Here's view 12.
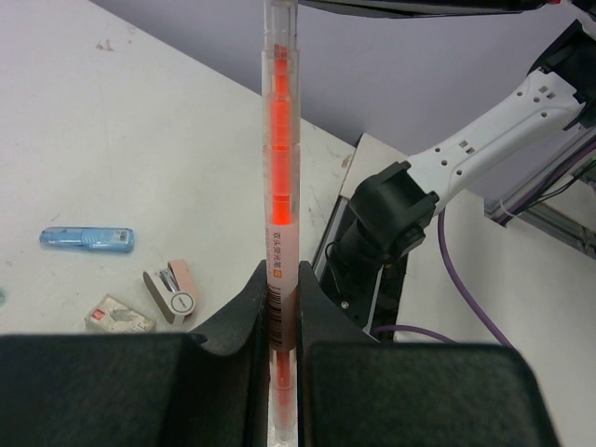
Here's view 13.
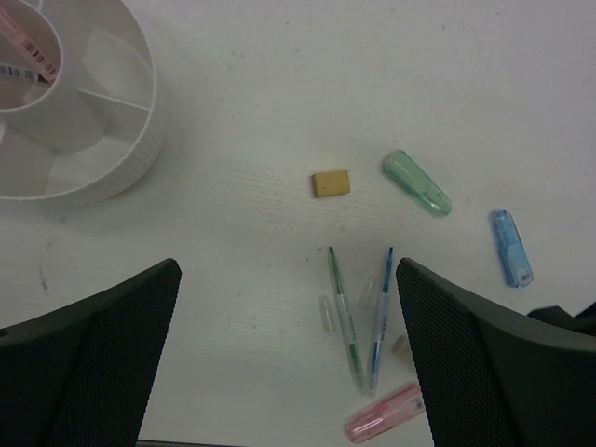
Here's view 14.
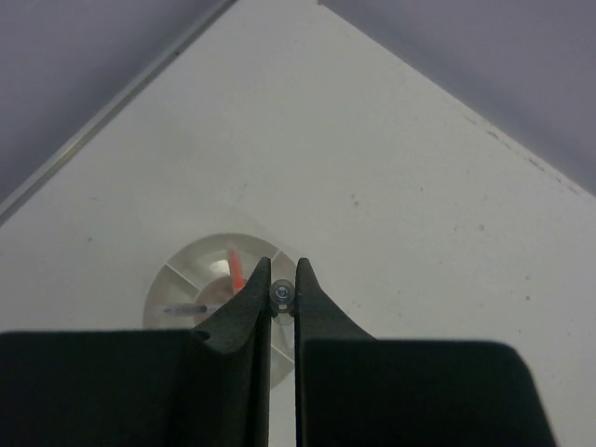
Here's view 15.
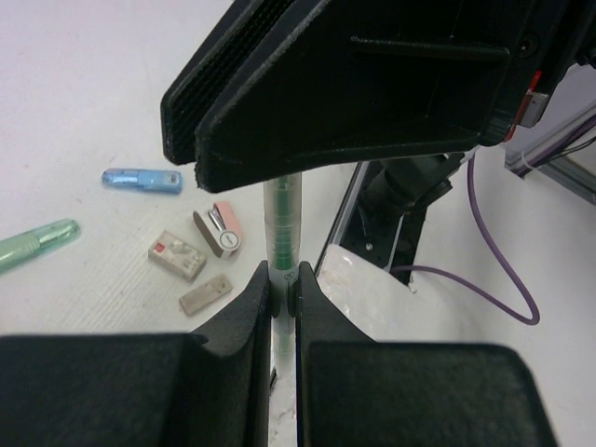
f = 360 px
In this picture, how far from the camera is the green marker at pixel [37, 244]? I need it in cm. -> Close to 34.3 centimeters.
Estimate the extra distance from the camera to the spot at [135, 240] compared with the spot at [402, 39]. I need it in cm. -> By about 31.2 centimeters.
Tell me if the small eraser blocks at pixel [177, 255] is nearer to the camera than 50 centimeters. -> yes
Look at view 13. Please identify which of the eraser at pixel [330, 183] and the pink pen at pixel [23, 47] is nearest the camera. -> The pink pen is the nearer one.
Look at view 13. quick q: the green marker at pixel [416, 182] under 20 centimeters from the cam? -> no
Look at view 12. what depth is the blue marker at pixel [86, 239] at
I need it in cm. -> The depth is 36.7 centimeters.
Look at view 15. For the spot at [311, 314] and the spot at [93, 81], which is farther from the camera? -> The spot at [93, 81], I'd say.
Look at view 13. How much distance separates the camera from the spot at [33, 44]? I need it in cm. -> Roughly 20.3 centimeters.
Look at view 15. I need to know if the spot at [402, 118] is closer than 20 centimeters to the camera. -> yes
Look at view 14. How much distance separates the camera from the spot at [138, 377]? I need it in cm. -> About 3.5 centimeters.
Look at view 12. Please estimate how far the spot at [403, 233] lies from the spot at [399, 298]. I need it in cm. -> I'd say 14.7 centimeters.
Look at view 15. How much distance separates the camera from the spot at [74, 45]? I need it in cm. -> It's about 47.2 centimeters away.
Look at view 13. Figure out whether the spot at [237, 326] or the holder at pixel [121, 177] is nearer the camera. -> I'd say the holder at pixel [121, 177].
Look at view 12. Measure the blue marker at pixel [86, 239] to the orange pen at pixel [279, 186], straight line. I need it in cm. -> Somewhere around 34.3 centimeters.
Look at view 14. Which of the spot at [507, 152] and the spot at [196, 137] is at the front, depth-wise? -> It's the spot at [196, 137].
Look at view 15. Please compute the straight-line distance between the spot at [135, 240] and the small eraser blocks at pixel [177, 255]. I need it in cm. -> I get 5.0 centimeters.
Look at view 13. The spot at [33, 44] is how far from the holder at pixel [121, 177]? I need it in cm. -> Roughly 8.6 centimeters in a straight line.
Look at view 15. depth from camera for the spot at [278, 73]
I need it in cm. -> Its depth is about 5.9 centimeters.
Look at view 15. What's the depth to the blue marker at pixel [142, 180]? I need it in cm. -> It's roughly 40.9 centimeters from the lens.
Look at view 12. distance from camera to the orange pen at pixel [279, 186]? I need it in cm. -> Somewhere near 10.1 centimeters.
